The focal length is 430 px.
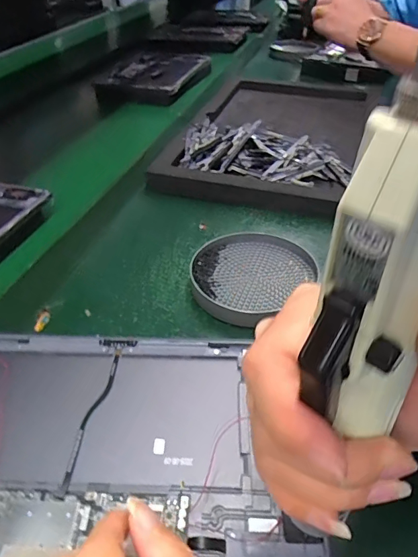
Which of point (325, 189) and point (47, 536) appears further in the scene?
point (325, 189)

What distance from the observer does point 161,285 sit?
40.4cm

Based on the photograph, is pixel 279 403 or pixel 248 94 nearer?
pixel 279 403

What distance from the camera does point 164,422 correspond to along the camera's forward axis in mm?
269

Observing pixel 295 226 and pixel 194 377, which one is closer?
pixel 194 377

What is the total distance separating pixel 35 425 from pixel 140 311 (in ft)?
0.45

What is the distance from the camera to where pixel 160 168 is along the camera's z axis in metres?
0.53

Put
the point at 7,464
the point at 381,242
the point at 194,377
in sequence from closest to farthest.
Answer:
1. the point at 381,242
2. the point at 7,464
3. the point at 194,377

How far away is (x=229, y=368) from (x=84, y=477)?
11.4cm

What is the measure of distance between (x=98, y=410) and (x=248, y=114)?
605 mm

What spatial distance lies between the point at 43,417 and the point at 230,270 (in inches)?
8.15

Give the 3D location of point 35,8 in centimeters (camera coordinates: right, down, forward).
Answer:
(-51.5, -80.5, 128.8)

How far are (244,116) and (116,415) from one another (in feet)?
1.94

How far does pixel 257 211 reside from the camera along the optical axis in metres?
0.50

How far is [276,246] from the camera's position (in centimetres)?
43.3

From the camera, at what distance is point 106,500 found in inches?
9.03

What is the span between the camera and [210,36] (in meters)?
1.14

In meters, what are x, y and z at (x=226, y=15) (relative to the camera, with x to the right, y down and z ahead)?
(0.053, -0.780, 1.280)

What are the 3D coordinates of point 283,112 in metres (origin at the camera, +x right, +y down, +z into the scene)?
(0.129, -0.290, 0.753)

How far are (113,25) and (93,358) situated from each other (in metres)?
1.65

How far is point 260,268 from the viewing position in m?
0.41

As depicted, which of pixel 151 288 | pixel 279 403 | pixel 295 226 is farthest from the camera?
pixel 295 226

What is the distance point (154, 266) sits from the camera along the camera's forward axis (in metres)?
0.42
